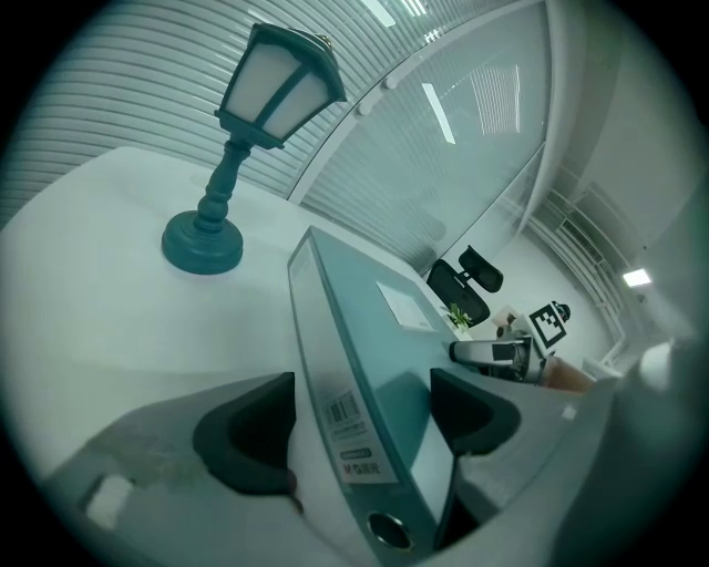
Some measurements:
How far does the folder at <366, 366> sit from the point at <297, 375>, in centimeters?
5.5 cm

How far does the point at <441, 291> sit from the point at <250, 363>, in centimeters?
111.9 cm

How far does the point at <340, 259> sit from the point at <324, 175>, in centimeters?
38.0 cm

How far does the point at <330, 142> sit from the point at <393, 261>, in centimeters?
48.3 cm

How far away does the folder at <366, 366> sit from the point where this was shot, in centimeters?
7.7 cm

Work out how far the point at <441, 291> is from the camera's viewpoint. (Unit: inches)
40.3 in

